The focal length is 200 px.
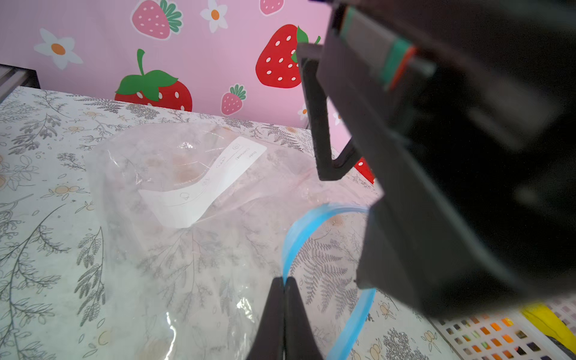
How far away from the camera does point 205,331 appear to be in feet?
0.603

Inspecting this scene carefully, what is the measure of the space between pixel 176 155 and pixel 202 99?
27.3 cm

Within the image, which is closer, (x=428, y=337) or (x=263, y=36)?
(x=428, y=337)

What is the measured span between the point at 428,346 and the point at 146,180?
16.81 inches

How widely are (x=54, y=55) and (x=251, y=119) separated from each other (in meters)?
0.447

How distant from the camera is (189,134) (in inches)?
16.81

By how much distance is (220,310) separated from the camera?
0.200 meters

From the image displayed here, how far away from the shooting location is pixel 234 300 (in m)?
0.212

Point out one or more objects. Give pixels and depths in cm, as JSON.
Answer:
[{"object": "zip-top bag", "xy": [175, 256], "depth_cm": 22.5}, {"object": "tabletop", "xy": [46, 217], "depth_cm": 20.8}]

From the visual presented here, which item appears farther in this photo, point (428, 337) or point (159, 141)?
point (159, 141)

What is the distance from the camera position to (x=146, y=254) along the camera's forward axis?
216mm

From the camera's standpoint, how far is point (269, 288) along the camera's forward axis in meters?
0.236

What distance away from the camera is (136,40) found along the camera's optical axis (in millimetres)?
437

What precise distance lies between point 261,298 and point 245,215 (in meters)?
0.116

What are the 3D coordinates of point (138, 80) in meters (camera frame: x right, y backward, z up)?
(-0.348, -0.479, 0.210)

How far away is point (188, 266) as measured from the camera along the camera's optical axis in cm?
22.1

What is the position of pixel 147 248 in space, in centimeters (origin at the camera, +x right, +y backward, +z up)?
(-15.0, -22.1, -7.5)

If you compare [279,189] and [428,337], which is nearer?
[428,337]
